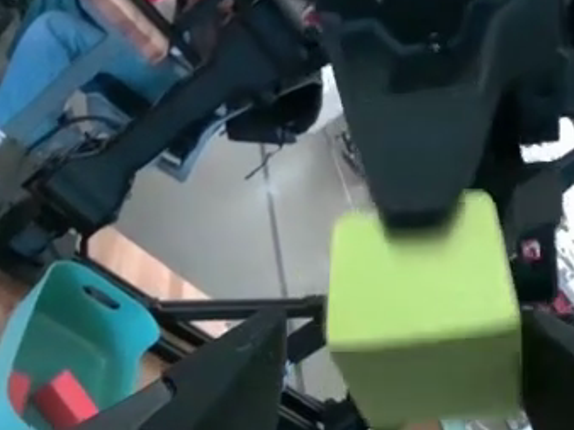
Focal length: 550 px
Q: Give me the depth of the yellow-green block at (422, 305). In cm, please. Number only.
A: 8.9
